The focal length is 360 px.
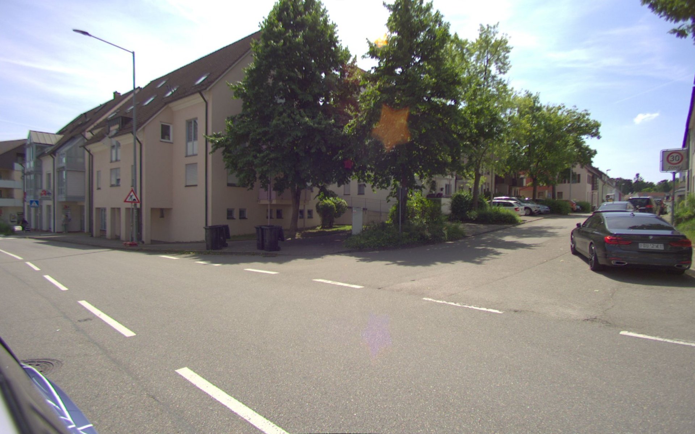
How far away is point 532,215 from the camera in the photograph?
3315 centimetres

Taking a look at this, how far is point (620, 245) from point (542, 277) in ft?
6.31

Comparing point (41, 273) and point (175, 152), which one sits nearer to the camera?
point (41, 273)

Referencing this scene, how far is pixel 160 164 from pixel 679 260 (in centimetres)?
2494

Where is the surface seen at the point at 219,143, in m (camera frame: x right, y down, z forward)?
(-6.45, -3.72, 19.07)

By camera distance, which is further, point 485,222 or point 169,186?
point 485,222

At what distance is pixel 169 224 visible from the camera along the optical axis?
952 inches

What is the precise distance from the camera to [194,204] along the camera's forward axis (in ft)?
72.7

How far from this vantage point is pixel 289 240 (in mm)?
19463

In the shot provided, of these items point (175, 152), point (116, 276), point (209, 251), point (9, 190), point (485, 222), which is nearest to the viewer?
point (116, 276)

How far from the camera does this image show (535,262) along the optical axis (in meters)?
10.9

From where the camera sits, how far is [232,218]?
22.3m

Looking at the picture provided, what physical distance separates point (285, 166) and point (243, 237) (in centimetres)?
619

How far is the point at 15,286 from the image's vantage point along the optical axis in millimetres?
8406

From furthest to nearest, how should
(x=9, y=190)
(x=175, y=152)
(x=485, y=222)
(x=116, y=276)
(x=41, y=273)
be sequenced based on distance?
(x=9, y=190) > (x=485, y=222) > (x=175, y=152) > (x=41, y=273) > (x=116, y=276)

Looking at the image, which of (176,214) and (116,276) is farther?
(176,214)

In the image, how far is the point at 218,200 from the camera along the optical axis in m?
21.4

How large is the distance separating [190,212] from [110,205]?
8.23m

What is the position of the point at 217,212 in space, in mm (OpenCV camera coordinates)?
(-7378, -161, 21448)

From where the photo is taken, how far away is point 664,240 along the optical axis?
8.17 m

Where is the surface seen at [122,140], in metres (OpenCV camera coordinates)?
(-14.41, -4.84, 23.75)

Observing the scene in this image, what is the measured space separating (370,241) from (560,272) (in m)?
7.84

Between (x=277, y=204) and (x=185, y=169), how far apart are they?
621 cm
